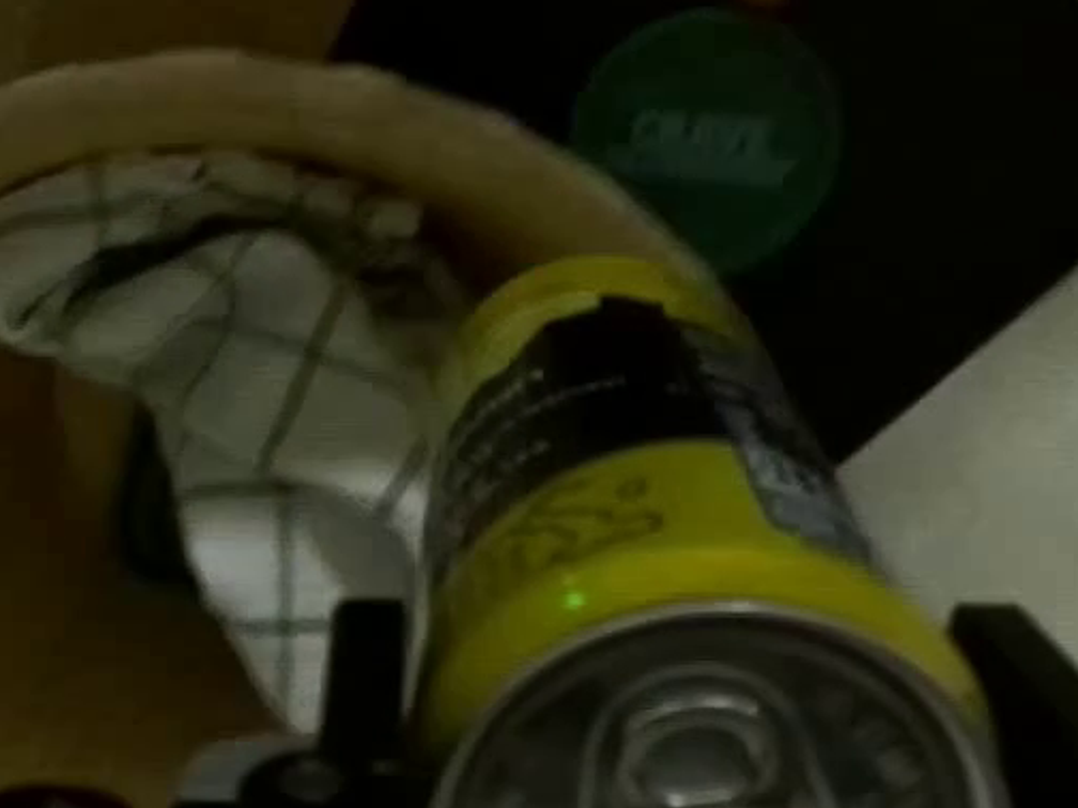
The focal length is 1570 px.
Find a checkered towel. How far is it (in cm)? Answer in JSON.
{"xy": [214, 276], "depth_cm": 41.7}
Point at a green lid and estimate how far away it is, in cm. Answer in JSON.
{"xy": [709, 99], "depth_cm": 49.2}
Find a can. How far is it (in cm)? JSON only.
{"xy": [700, 697], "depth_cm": 14.1}
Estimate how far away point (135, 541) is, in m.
0.553
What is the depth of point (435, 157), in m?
0.348
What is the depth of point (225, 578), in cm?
39.9
